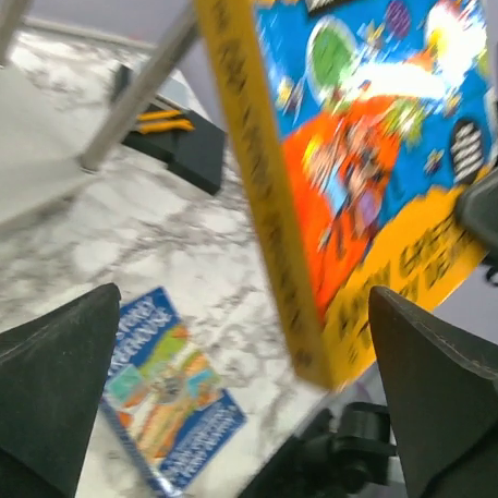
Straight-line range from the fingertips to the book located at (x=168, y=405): 14.5 in.
